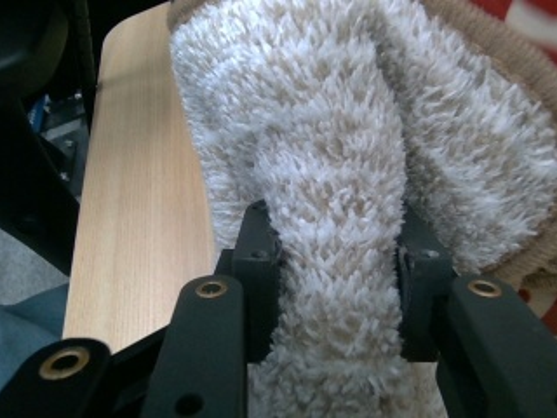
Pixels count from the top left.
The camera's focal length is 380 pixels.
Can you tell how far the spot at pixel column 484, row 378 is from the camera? 2.1 inches
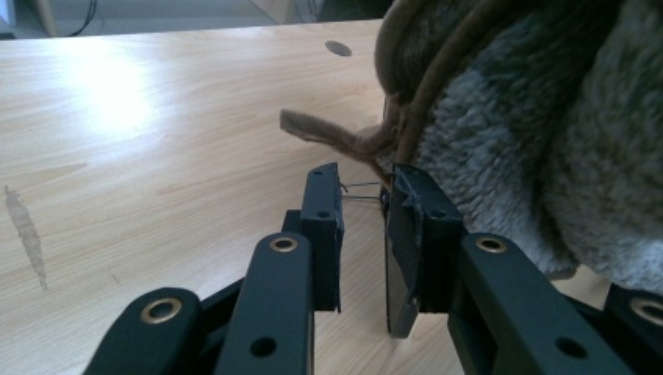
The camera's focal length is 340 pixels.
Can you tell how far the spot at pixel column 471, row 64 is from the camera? 4.9 inches
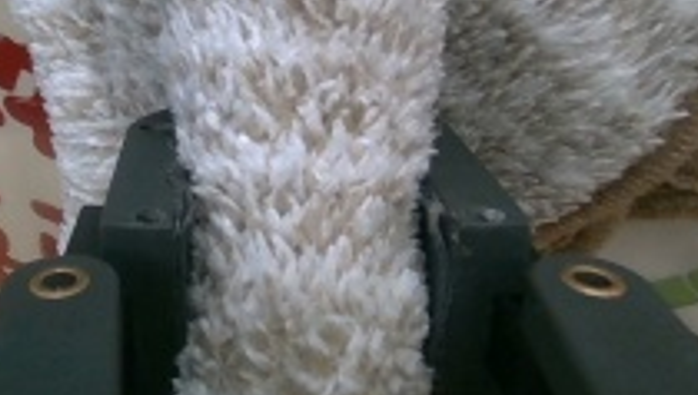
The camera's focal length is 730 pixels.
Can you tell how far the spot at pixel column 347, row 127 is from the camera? 3.2 inches
